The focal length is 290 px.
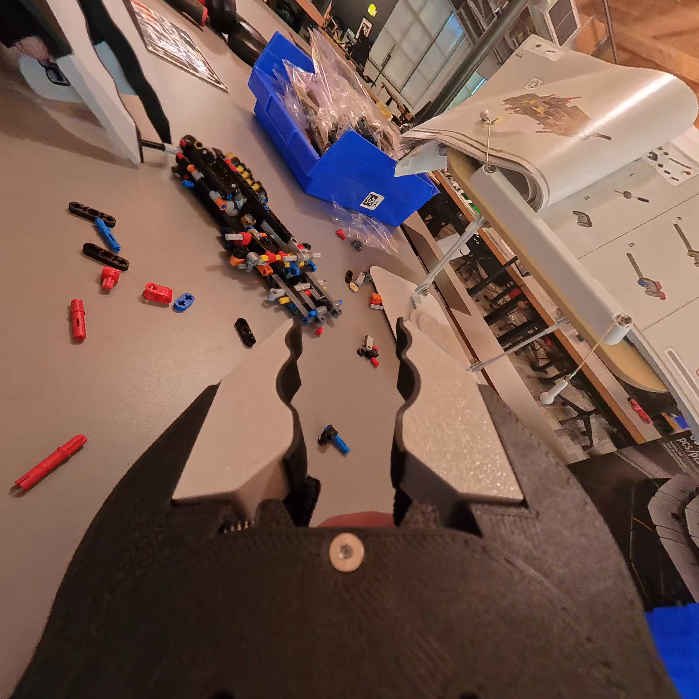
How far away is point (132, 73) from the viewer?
23.6 centimetres

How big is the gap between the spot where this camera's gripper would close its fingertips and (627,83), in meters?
0.414

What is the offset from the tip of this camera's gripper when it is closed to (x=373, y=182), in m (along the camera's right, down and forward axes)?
(0.038, -0.248, 0.310)

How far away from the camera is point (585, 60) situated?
0.339 meters

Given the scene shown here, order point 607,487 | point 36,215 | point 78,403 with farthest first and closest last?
point 607,487 > point 36,215 > point 78,403

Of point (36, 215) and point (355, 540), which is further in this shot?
point (36, 215)

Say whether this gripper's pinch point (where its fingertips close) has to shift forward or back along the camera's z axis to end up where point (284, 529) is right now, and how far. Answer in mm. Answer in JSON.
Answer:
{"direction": "back", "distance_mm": 100}

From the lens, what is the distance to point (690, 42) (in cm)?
335.9

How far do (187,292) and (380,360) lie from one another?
0.188 metres

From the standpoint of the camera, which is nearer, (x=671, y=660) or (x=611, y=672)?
(x=611, y=672)

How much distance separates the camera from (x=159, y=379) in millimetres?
164

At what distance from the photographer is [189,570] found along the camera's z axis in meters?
0.047

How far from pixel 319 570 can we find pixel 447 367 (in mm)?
71

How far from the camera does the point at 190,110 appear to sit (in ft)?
1.143

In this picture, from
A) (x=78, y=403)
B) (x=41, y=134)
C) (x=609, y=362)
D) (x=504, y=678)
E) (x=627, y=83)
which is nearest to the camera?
(x=504, y=678)

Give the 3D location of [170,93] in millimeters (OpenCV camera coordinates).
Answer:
(-208, -298, 342)

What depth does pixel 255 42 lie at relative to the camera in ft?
1.954

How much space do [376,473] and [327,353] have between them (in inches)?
4.24

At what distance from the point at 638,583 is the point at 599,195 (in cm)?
45.2

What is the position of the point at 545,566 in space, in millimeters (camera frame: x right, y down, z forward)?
(34, 38, 51)

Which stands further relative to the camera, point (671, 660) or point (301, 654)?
point (671, 660)

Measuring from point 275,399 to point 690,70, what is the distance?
21.912 feet

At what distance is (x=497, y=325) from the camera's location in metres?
3.686

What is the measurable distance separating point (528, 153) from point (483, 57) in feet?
3.110

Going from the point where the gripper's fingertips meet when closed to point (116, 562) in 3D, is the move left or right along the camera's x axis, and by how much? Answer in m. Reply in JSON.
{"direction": "left", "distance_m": 0.041}

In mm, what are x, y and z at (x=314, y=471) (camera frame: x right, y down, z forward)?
(-23, 80, 192)

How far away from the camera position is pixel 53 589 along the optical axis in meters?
0.104
